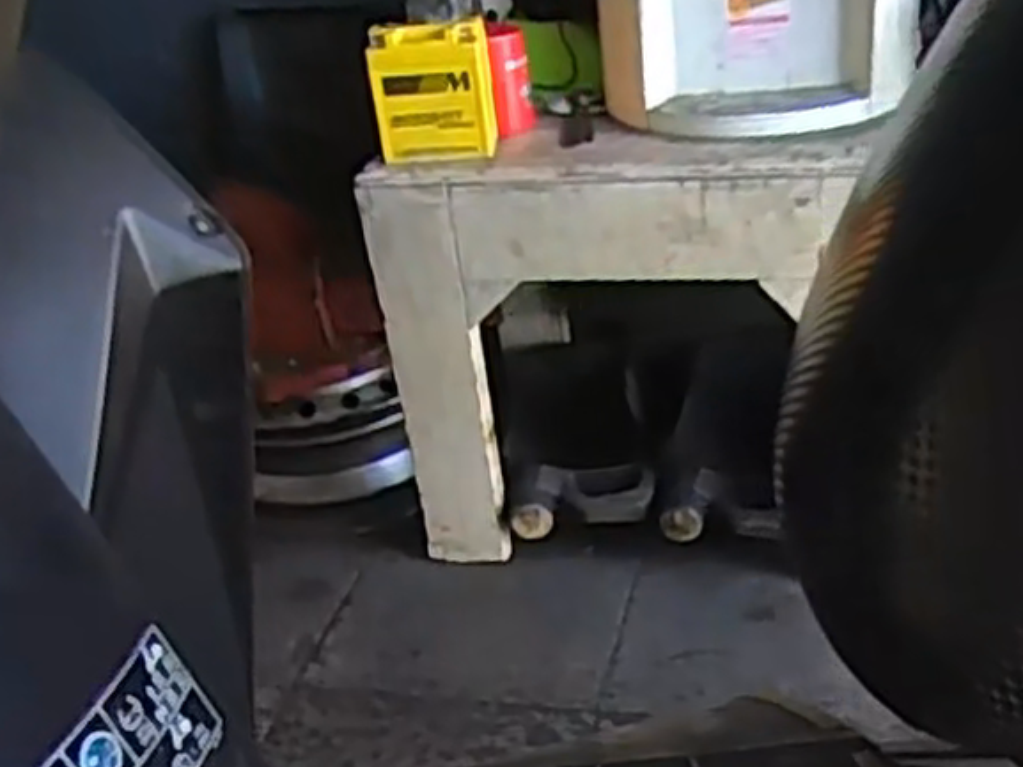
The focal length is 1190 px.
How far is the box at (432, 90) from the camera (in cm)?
103.3
